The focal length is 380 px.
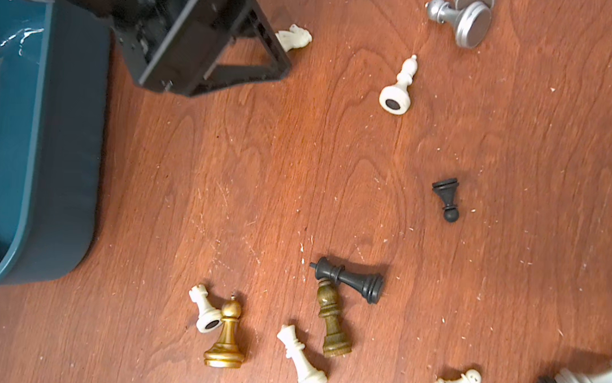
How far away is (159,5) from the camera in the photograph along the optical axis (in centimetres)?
20.1

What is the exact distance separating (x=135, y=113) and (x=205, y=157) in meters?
0.08

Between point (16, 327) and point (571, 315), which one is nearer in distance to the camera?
point (571, 315)

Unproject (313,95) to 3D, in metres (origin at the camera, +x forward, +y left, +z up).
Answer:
(0.271, -0.007, 0.062)

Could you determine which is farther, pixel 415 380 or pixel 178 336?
pixel 178 336

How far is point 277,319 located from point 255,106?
0.465ft

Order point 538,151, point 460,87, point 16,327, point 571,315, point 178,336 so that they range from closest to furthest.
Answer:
point 571,315, point 538,151, point 460,87, point 178,336, point 16,327

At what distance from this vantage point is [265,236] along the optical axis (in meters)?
0.26

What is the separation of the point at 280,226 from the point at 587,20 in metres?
0.22

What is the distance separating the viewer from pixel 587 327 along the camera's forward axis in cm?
18.7

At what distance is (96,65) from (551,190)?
338mm

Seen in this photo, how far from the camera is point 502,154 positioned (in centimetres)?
22.0

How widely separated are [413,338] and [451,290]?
0.114 ft

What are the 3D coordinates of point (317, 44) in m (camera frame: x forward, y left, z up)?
(0.278, -0.010, 0.097)

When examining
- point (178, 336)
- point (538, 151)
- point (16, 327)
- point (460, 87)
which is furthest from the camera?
point (16, 327)

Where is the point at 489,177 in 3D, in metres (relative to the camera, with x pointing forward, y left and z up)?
(0.219, -0.110, 0.007)

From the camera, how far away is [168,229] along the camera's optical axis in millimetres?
290

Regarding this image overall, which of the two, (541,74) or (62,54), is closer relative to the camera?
(541,74)

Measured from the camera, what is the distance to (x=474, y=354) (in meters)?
0.20

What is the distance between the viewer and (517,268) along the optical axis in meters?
0.20

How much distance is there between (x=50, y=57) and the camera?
27.8cm

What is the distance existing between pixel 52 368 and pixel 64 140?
16.3 cm

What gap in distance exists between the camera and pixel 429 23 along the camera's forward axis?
9.96 inches
